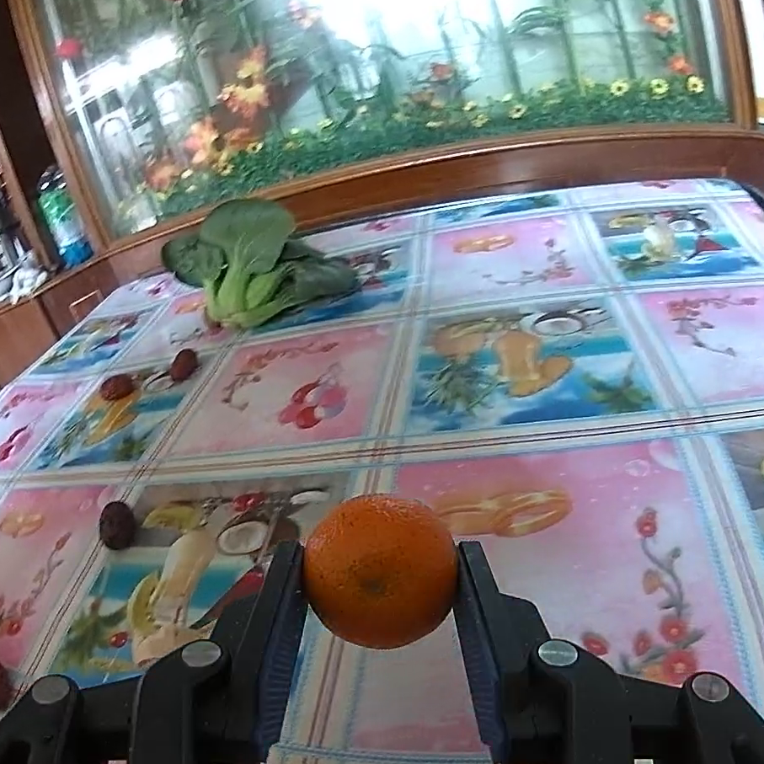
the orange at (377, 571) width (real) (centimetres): 3.3
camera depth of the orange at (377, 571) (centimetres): 10.3
